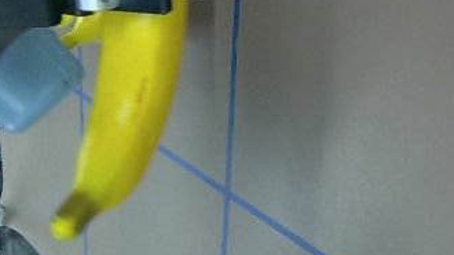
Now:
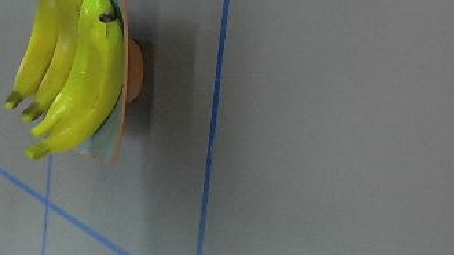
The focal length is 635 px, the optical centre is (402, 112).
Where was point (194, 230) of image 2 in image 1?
[224, 125]
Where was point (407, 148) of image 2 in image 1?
[437, 46]
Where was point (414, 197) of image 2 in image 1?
[444, 98]
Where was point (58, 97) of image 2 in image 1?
out of view
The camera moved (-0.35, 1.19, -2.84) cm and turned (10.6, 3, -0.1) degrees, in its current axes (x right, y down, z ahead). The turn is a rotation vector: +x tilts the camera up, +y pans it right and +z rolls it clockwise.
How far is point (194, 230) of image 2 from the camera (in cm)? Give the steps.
Same point in image 1: (224, 125)
Lens distortion: small
Corrected for the turn = (224, 125) rotated by (-10.6, -3, 0.1) degrees = (183, 245)
Parallax in y = 245 − 230 = 15 px
Pixels from centre = 245 − 112 = 133 px
Depth = (focal length × move down − pixels from centre × move ahead) / parallax = (635 × 1.19 − 133 × (-2.84)) / 15 = (755.65 − (-377.72)) / 15 = 1133.37 / 15 = 75.6 cm
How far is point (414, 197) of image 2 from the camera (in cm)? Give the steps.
Same point in image 1: (444, 98)
Lens distortion: small
Corrected for the turn = (444, 98) rotated by (-10.6, -3, 0.1) degrees = (411, 216)
Parallax in y = 216 − 197 = 19 px
Pixels from centre = 216 − 112 = 104 px
Depth = (focal length × move down − pixels from centre × move ahead) / parallax = (635 × 1.19 − 104 × (-2.84)) / 19 = (755.65 − (-295.36)) / 19 = 1051.01 / 19 = 55.3 cm
